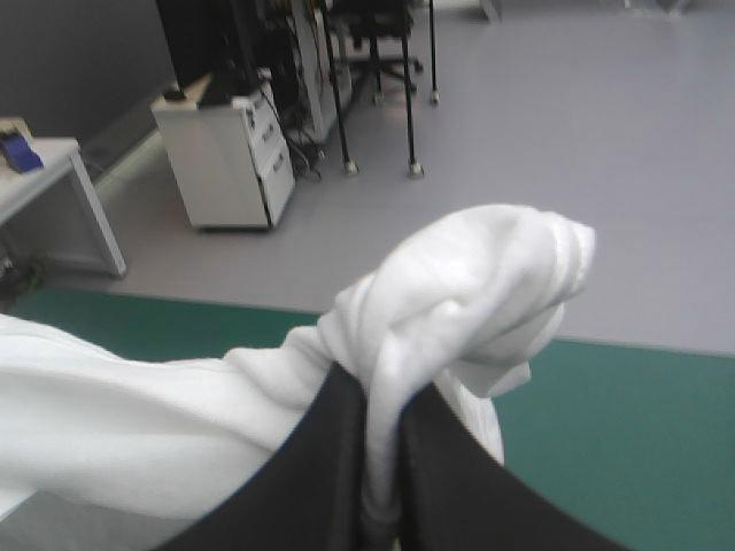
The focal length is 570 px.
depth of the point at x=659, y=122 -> approx. 2.76 m
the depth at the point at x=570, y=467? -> approx. 0.68 m
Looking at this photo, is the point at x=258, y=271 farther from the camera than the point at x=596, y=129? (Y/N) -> N
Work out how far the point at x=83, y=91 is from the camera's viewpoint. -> approx. 2.64 m
